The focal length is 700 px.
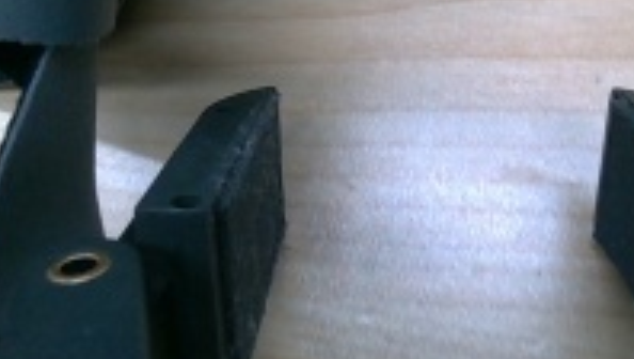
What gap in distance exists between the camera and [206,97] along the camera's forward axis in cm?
13.7

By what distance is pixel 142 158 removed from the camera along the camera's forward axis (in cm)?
13.3

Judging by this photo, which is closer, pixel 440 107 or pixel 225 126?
pixel 225 126

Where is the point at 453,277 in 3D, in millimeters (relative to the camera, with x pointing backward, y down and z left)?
(-118, 17, -23)

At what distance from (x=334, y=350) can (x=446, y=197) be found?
0.033m

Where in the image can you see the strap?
(52, 168)

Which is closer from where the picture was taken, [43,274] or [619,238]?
[43,274]

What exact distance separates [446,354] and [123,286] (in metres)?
0.064

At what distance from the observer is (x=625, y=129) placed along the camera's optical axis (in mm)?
87

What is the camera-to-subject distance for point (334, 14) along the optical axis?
14.2cm

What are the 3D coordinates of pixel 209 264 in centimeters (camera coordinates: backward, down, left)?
(-7.3, 0.8, 1.1)

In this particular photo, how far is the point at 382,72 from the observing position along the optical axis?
0.135m

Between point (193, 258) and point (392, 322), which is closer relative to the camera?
point (193, 258)

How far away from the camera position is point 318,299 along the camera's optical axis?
12.0 centimetres

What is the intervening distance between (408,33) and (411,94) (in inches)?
0.56

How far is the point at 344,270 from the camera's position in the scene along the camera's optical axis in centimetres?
12.1

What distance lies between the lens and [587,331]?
0.112m

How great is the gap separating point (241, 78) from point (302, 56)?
0.013m
